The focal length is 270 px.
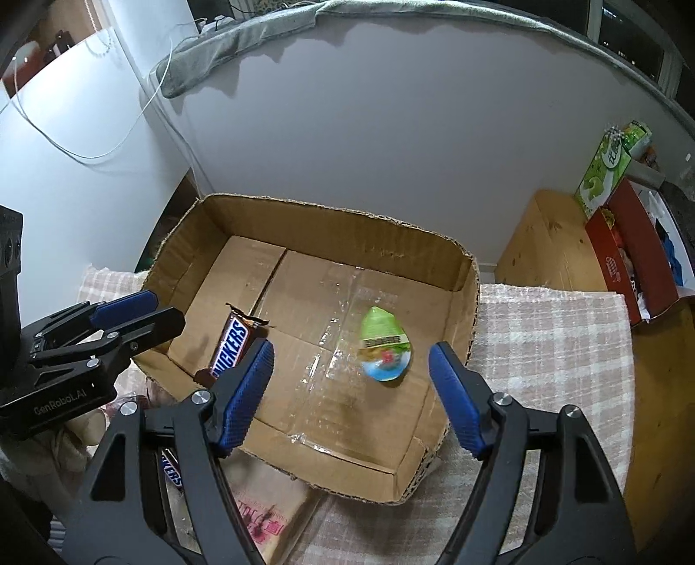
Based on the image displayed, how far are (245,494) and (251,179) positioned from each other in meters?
0.706

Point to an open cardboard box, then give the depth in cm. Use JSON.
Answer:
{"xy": [330, 217], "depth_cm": 20.1}

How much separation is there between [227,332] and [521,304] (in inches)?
9.80

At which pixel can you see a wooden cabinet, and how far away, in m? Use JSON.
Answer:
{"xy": [552, 244], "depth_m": 0.498}

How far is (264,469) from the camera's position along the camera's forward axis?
165 millimetres

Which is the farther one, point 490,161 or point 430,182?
point 430,182

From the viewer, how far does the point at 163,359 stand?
0.203m

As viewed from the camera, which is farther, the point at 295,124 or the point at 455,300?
the point at 295,124

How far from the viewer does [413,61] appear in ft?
1.184

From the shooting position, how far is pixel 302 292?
0.232 m

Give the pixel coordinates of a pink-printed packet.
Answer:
(265,517)

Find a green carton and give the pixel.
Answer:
[608, 170]

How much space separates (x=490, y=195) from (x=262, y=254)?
0.616 metres

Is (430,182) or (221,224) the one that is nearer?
(221,224)

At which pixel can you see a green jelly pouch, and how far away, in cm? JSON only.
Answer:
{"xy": [385, 346], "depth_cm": 17.6}

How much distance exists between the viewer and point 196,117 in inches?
19.14

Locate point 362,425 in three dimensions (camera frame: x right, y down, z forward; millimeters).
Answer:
(10, 108, 170)

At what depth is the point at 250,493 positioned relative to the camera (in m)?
0.154

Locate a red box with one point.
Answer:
(630, 261)

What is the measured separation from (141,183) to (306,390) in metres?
0.614

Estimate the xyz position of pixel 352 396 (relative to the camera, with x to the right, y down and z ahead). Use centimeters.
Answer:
(0.3, 8.8, 18.1)

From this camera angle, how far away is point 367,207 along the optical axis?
2.383 feet

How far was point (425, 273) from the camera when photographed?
20.6cm
